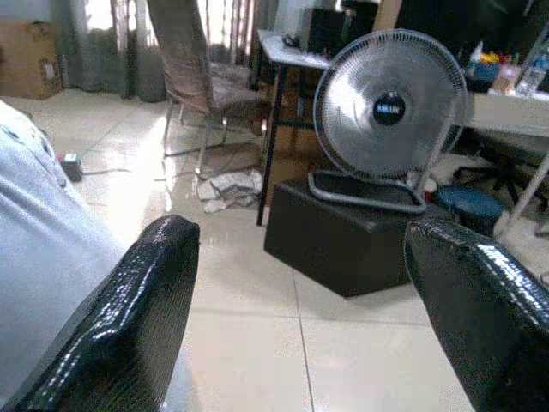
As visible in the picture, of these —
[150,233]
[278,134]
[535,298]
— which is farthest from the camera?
[278,134]

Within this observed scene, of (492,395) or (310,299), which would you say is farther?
(310,299)

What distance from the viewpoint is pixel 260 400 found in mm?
850

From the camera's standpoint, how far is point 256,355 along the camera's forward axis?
3.083ft

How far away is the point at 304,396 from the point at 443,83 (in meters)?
0.944

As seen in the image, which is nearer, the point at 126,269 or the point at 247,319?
the point at 126,269

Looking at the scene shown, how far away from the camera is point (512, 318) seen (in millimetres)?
63

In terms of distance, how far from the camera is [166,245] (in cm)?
7.5

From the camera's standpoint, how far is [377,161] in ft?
3.548

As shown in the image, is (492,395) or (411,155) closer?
(492,395)

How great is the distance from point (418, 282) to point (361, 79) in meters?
1.043

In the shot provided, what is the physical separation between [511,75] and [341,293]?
0.999m

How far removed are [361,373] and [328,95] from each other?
2.620 feet

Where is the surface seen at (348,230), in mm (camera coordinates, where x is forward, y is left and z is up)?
(1052, -226, -77)

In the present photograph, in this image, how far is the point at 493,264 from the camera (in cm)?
6.8

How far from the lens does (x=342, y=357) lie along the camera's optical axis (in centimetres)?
97.1

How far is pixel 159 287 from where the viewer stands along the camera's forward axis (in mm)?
68

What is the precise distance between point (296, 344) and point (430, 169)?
69.6 cm

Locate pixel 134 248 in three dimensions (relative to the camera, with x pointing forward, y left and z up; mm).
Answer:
(77, 31, -10)

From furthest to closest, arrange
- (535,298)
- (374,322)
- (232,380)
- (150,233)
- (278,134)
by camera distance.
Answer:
1. (278,134)
2. (374,322)
3. (232,380)
4. (150,233)
5. (535,298)

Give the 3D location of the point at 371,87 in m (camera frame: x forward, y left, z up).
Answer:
(1.036, -0.293, 0.352)

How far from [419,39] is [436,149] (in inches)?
12.79

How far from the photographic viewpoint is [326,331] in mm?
1032
